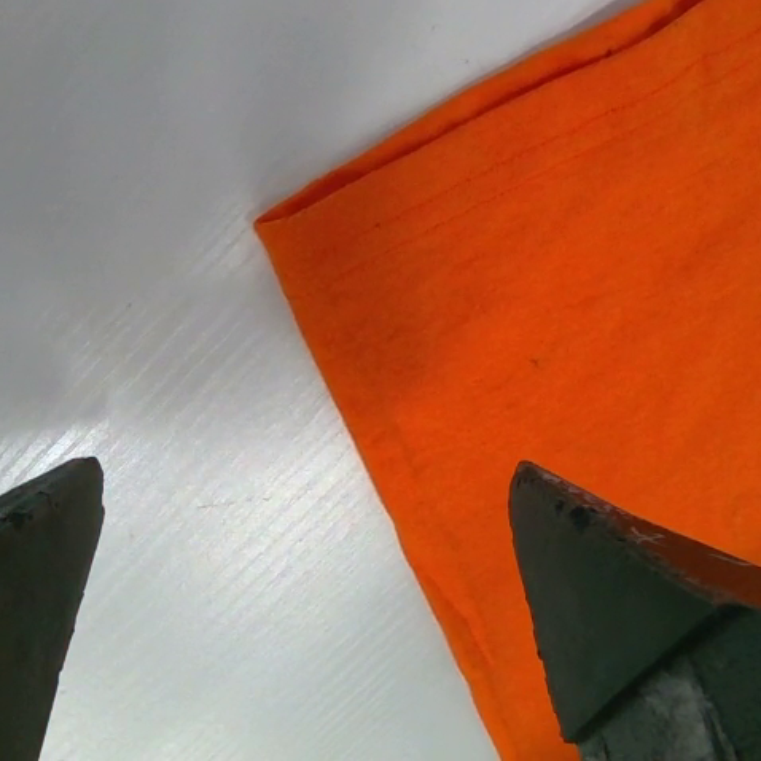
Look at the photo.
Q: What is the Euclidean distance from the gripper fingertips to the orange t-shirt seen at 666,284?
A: about 0.132 metres
